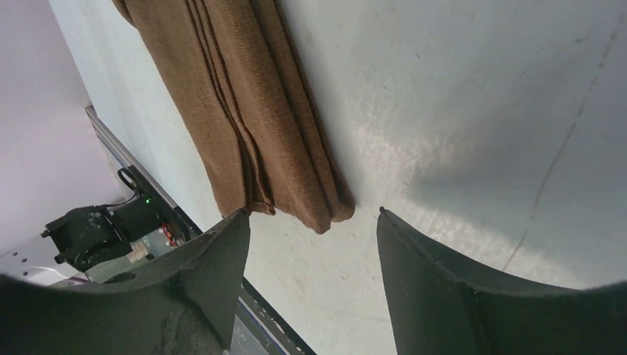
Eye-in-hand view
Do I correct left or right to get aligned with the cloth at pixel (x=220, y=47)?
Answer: left
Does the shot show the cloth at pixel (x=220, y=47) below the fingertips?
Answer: no
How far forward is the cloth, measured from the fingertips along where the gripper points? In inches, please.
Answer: 3.8
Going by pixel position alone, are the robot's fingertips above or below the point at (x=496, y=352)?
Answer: above
